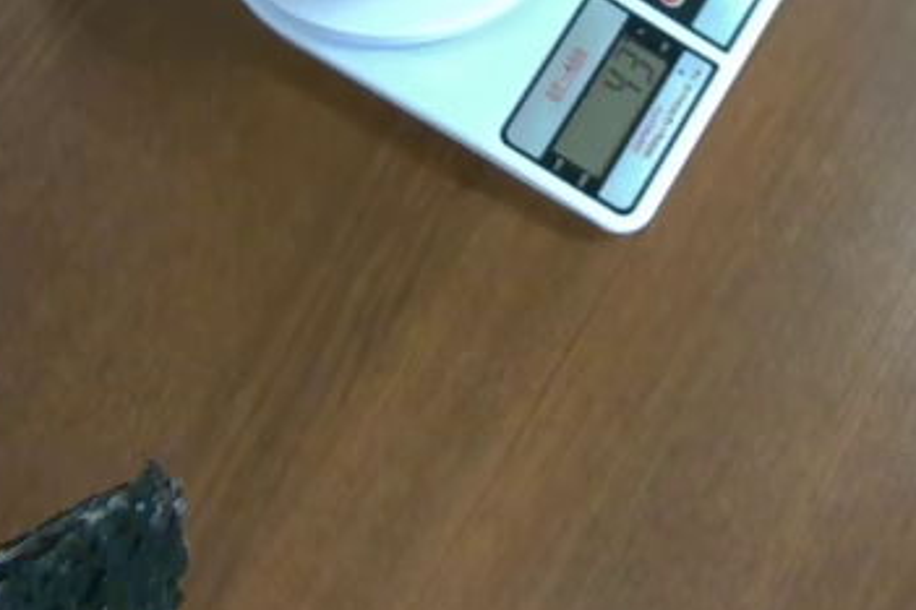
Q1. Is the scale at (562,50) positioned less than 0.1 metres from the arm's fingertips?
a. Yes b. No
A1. b. No

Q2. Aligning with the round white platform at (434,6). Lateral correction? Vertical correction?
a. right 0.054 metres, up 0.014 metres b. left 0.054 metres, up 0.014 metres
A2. b. left 0.054 metres, up 0.014 metres

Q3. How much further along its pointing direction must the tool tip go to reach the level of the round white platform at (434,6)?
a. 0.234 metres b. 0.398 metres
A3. a. 0.234 metres

